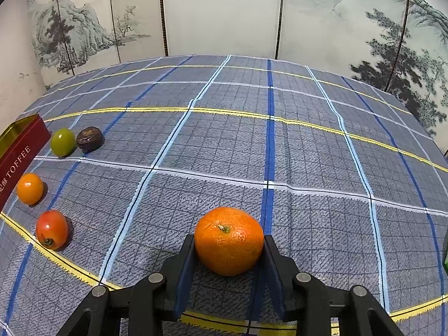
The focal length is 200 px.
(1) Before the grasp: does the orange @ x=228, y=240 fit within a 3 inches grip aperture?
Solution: Yes
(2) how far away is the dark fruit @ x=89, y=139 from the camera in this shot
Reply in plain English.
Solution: Measured from the camera, the dark fruit @ x=89, y=139 is 7.0 inches away.
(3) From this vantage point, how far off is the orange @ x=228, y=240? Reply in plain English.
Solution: The orange @ x=228, y=240 sits 3.9 inches from the camera.
